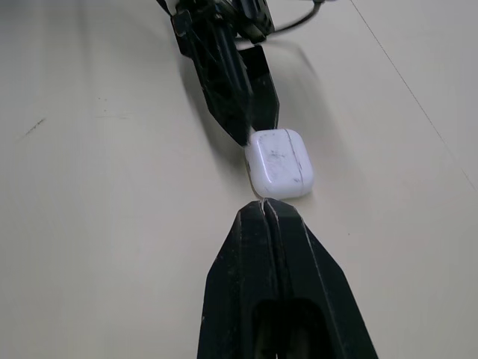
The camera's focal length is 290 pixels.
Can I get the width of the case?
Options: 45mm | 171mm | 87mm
45mm
